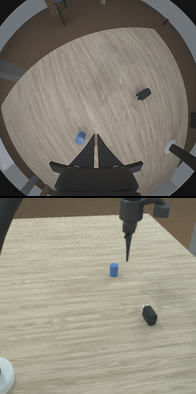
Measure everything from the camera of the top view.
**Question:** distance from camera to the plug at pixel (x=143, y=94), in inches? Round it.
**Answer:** around 7 in

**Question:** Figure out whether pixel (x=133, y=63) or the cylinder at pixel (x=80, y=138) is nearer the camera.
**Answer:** the cylinder at pixel (x=80, y=138)

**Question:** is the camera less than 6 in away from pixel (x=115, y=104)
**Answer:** no

